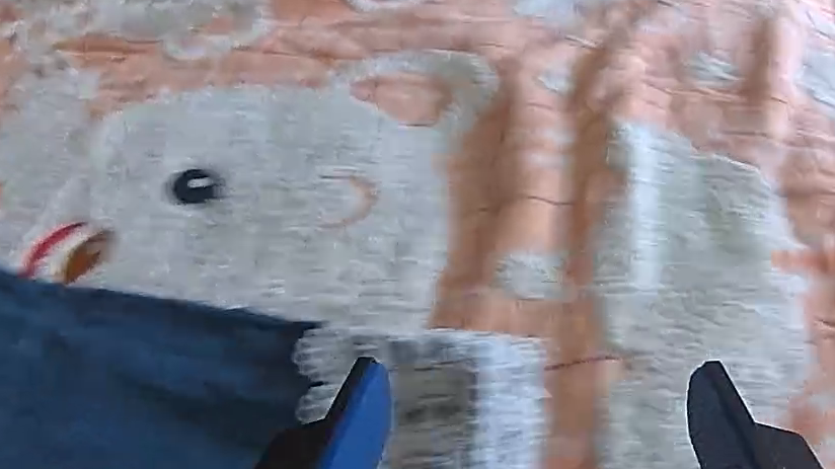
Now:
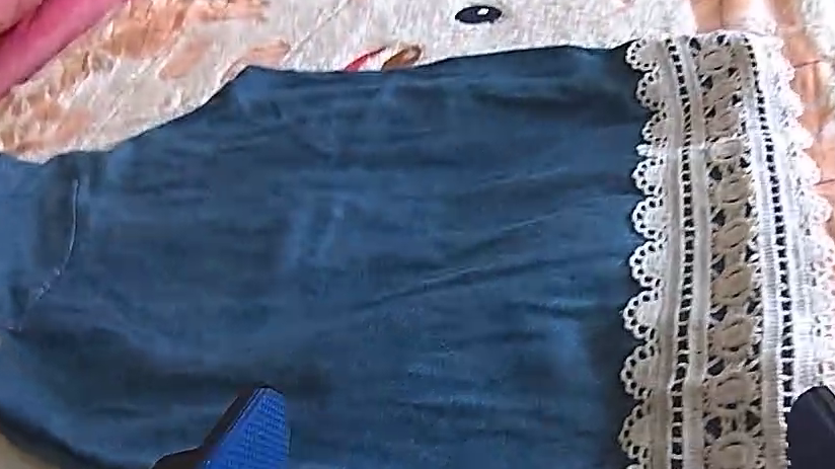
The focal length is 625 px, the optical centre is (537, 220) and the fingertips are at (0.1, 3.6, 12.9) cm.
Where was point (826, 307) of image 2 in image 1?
out of view
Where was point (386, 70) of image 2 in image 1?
[54, 282]
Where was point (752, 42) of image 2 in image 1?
[483, 363]
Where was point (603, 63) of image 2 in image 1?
[271, 350]
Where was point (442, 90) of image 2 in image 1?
[83, 350]
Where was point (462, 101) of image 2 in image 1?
[98, 374]
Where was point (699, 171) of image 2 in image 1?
out of view
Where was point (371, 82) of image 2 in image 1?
[30, 304]
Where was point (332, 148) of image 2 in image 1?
out of view
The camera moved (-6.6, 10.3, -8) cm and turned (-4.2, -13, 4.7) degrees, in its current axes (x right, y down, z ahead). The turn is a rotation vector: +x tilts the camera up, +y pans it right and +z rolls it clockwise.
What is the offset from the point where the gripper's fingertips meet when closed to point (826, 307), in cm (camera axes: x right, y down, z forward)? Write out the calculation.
Same point in image 1: out of view, so can't triangulate
Depth ≈ 16.9 cm
Right of the camera ≈ 8.5 cm
Down from the camera ≈ 2.6 cm
Offset = (right, down, depth) - fingertips = (8.5, 2.6, 16.9) - (0.1, 3.6, 12.9) = (8.4, -1.0, 4.0) cm
Between the fingers? no
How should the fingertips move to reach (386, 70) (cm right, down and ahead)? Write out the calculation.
Same point in image 1: (54, 282)
Lens distortion: too large to triangulate
Depth ≈ 31.1 cm
Right of the camera ≈ -7.8 cm
Down from the camera ≈ -7.8 cm
Offset = (right, down, depth) - fingertips = (-7.8, -7.8, 31.1) - (0.1, 3.6, 12.9) = (-7.9, -11.4, 18.2) cm
Between the fingers? no
